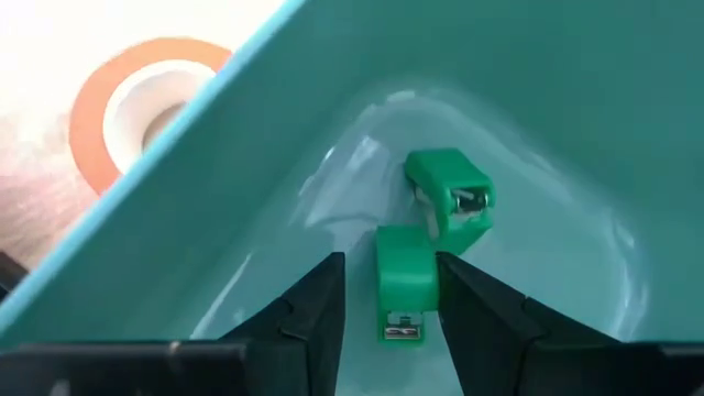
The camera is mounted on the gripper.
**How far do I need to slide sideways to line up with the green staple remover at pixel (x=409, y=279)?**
Best guess: 0.5 cm right.

